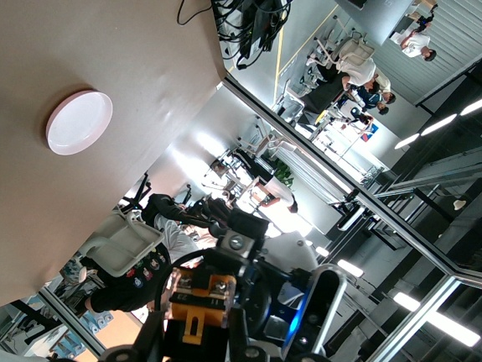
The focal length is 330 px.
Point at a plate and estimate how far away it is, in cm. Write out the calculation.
Pixel: (80, 119)
Opposite edges: (51, 149), (105, 95)
Apparent size = √((105 − 51)² + (149 − 95)²) = 76 px
Actual size ≈ 18.2 cm
Distance from the camera = focal length × actual size / apparent size = 330 × 18.2 / 76 = 79.0 cm
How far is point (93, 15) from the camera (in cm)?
60.7
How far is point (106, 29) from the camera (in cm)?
65.5
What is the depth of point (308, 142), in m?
1.249
